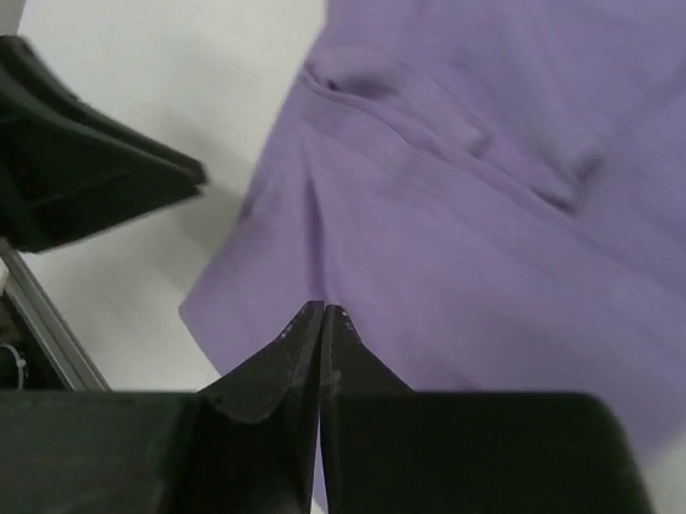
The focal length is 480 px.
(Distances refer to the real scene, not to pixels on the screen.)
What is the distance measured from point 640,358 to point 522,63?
0.15 metres

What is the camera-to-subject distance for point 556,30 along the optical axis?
0.740 ft

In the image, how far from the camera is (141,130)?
40.7 centimetres

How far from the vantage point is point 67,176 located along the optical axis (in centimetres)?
23.2

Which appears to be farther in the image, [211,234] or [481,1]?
[211,234]

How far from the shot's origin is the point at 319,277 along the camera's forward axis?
29.9 cm

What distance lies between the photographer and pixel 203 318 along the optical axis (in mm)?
357

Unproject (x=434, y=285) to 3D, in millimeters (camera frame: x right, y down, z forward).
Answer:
(49, 15, 256)

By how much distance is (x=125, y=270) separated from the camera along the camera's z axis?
0.41m

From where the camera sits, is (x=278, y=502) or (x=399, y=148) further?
(x=399, y=148)

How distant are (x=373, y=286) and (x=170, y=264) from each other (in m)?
0.19

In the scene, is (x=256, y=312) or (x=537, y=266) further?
(x=256, y=312)

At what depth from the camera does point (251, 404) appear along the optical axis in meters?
0.07

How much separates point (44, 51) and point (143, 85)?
0.20 m

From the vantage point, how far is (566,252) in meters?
0.22

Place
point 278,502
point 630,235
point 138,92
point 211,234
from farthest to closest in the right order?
point 138,92 > point 211,234 > point 630,235 > point 278,502

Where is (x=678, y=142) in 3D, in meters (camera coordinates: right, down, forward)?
(0.141, -0.048, 0.198)

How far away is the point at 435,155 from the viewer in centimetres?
25.8

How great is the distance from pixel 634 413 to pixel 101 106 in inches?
18.69

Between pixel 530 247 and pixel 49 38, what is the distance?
0.54m

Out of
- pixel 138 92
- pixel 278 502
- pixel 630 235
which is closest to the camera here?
pixel 278 502

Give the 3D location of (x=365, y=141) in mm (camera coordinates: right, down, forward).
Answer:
(13, -69, 283)
